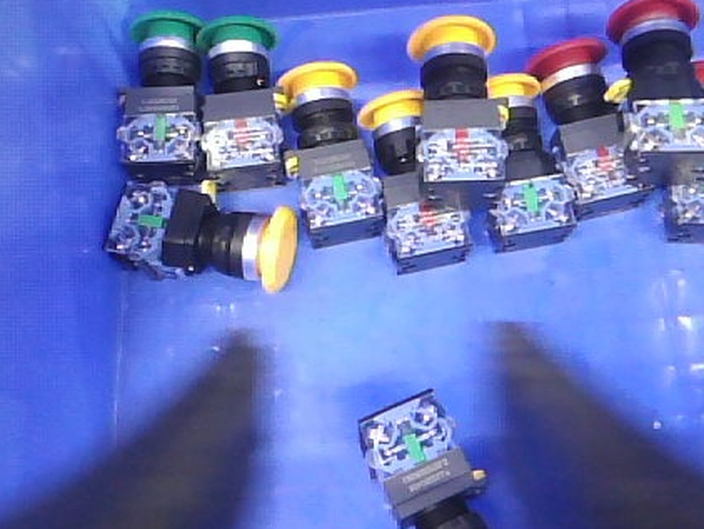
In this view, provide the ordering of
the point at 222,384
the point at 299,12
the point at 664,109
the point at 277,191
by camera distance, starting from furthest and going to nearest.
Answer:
the point at 299,12 → the point at 277,191 → the point at 664,109 → the point at 222,384

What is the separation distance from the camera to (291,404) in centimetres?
35.9

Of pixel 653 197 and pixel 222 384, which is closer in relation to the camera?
pixel 222 384

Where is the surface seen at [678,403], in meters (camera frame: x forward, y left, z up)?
(0.341, -0.133, -0.056)

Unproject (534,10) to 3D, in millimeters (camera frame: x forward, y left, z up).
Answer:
(400, -91, 126)

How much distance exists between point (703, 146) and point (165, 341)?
0.769 ft

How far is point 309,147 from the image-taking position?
356 millimetres

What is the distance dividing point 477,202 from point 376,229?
48mm

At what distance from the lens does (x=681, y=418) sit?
13.35 inches

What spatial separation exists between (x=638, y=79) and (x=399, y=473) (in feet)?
0.601

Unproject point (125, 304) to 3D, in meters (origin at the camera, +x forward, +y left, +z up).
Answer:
(0.363, 0.098, -0.017)

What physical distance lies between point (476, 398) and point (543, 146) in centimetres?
11.3

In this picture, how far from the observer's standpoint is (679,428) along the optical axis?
338mm

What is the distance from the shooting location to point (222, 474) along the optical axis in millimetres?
106

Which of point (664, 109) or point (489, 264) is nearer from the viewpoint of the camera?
point (664, 109)

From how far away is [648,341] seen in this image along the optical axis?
35.0 cm

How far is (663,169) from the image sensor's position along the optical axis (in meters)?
0.333

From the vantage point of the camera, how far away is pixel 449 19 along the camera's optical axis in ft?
1.106

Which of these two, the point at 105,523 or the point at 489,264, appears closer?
the point at 105,523

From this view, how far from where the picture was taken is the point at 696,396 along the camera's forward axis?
341 millimetres

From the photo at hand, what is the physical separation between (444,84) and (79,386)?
7.30 inches

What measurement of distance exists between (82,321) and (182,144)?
0.086 m

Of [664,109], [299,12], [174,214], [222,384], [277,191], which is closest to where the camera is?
[222,384]
